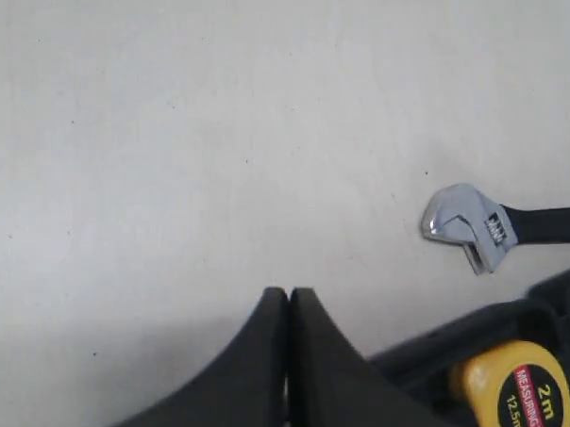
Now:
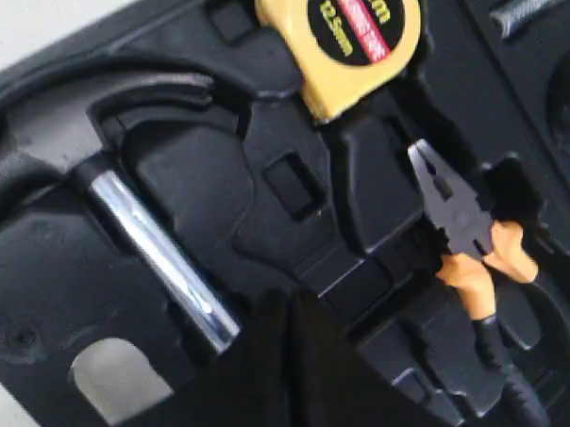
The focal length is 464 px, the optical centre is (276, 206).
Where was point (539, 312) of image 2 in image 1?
out of view
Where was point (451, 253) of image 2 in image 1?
out of view
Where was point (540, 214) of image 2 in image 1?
out of view
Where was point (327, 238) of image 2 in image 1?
out of view
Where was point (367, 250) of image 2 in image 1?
out of view
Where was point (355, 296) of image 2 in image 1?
out of view
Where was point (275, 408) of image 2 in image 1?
on the gripper
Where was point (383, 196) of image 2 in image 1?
out of view
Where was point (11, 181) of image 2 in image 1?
out of view
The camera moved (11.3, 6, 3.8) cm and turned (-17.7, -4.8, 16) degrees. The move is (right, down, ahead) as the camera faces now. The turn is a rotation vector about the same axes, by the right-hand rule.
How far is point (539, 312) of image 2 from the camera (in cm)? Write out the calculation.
Same point in image 1: out of view, so can't triangulate
Estimated depth ≈ 23.0 cm
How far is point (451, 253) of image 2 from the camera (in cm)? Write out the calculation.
Same point in image 1: out of view, so can't triangulate
Estimated depth ≈ 20.3 cm
